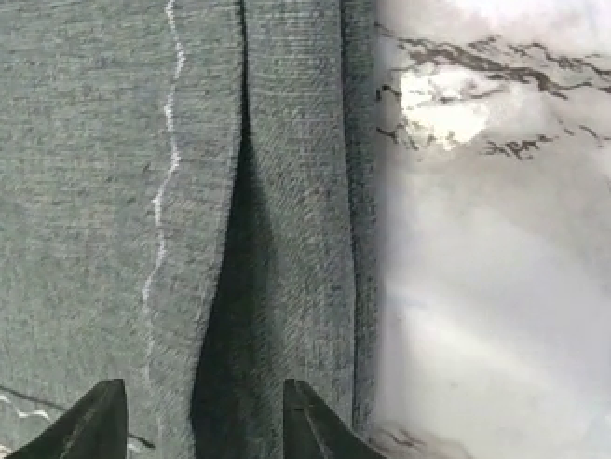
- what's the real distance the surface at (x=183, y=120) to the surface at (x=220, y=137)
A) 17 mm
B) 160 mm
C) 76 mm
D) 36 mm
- A
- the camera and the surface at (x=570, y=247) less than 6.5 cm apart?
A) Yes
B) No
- B
